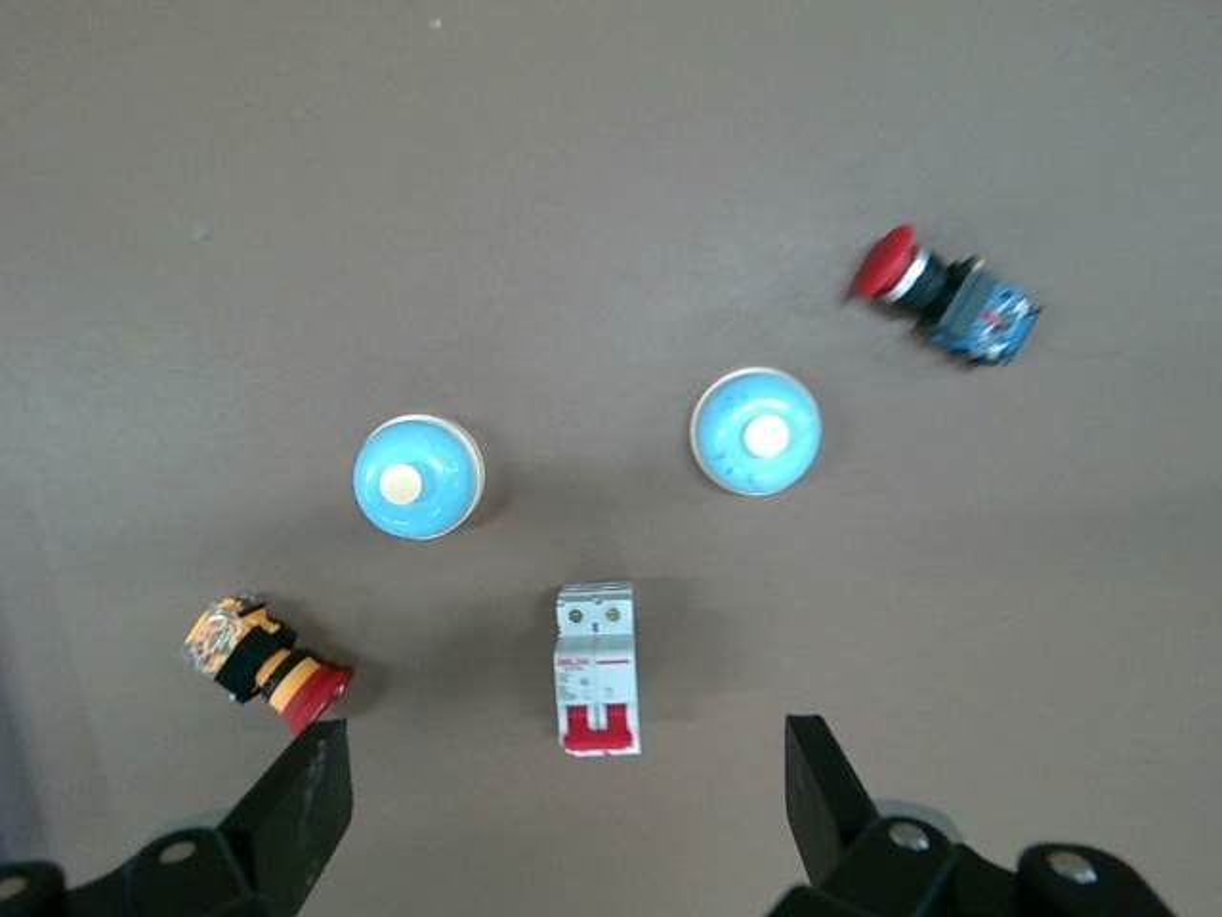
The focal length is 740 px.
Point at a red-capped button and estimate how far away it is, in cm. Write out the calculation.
Location: (892, 253)
Endpoints: (865, 296), (912, 225)
Size in the image = sqrt((912 - 865)^2 + (296 - 225)^2) = 85 px
Actual size ≈ 3.8 cm
Distance from the camera = focal length * actual size / size in the image = 740 * 3.8 / 85 = 33.1 cm
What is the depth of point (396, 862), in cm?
40.8
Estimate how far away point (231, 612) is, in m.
0.37
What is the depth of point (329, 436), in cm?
38.6
